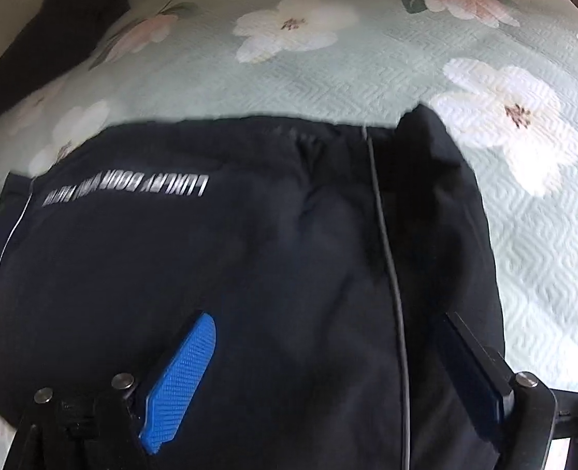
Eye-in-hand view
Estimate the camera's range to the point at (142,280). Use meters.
In this image, the depth of the point at (142,280) is roughly 0.167 m.
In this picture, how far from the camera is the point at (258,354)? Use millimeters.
Seen from the camera, the point at (258,354) lies at a depth of 150 mm.
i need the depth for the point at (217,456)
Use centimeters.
The camera sees the point at (217,456) at a depth of 12.5 cm.
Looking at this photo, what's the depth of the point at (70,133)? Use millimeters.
The z-distance from the camera to the point at (70,133) is 419 mm.
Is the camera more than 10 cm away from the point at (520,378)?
No
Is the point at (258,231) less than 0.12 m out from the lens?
No
